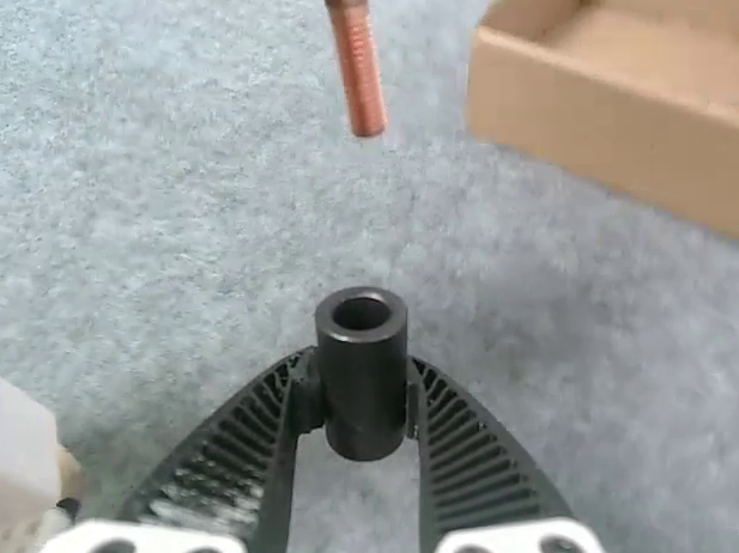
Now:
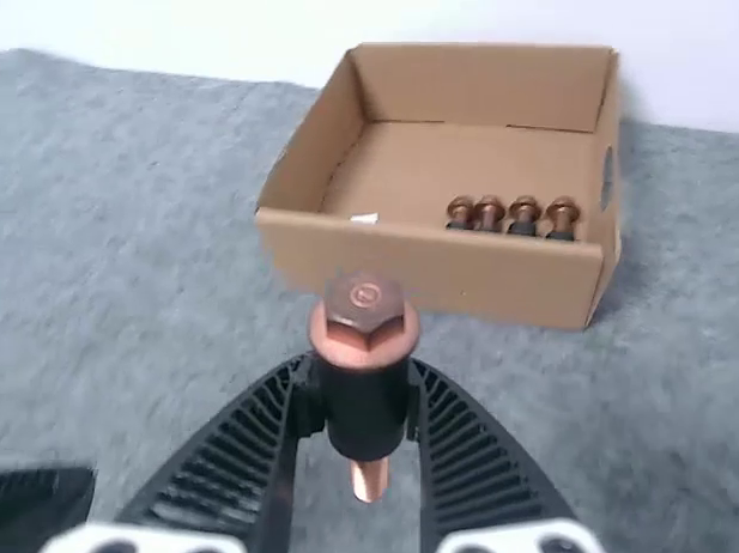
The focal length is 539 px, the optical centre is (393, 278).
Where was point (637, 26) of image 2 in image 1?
out of view
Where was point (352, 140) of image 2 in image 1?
[563, 18]
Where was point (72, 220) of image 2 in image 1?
[277, 22]
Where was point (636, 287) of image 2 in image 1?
out of view
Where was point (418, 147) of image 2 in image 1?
[630, 43]
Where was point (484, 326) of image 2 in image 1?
[655, 218]
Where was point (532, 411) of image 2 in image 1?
[685, 303]
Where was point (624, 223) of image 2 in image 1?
out of view
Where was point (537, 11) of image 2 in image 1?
out of view
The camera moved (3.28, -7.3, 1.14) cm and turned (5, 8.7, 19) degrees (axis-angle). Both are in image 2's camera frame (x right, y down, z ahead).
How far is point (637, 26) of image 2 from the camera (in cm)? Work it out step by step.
Match in image 1: out of view, so can't triangulate
Depth by eye ≈ 37.9 cm
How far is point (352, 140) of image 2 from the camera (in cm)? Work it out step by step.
Match in image 1: (563, 18)
Lens distortion: small
Corrected for the turn = (563, 18) rotated by (-5, -8.7, -19) degrees = (394, 53)
Parallax in y = 53 - 140 = -87 px
Pixels from centre = 53 - 278 = -225 px
Depth = (focal length * move down - pixels from centre * move ahead) / parallax = (539 * (-7.3) - (-225) * 1.14) / (-87) = (-3934.7 - (-256.5)) / (-87) = -3678.2 / (-87) = 42.3 cm
